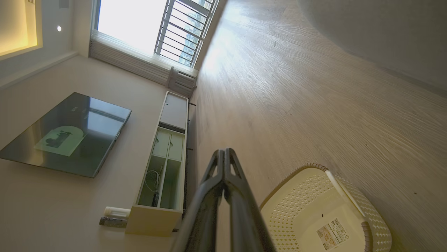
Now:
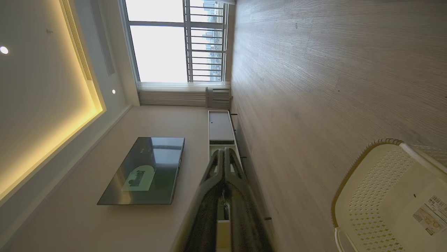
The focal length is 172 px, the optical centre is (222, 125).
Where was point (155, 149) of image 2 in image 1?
[91, 113]
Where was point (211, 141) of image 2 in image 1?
[160, 123]
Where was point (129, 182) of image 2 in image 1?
[47, 141]
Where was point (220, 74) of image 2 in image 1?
[191, 59]
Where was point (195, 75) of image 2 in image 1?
[163, 49]
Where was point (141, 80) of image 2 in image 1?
[99, 30]
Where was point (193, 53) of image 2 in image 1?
[169, 26]
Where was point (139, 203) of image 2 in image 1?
[53, 167]
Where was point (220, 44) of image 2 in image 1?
[200, 29]
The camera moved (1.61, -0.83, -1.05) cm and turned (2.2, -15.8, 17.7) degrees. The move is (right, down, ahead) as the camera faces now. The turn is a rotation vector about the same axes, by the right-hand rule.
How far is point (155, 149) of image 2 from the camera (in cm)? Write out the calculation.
In image 1: (91, 113)
Lens distortion: small
With the camera's turn undone = (91, 113) rotated by (-2.2, 15.8, -17.7) degrees = (157, 149)
Disparity in x = 157 − 155 = 2 px, too small to triangulate
Estimated depth ≈ 237.4 cm
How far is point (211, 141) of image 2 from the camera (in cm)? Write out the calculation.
In image 1: (160, 123)
Lens distortion: small
With the camera's turn undone = (160, 123) rotated by (-2.2, 15.8, -17.7) degrees = (212, 140)
Disparity in x = 212 − 211 = 1 px, too small to triangulate
Estimated depth ≈ 213.3 cm
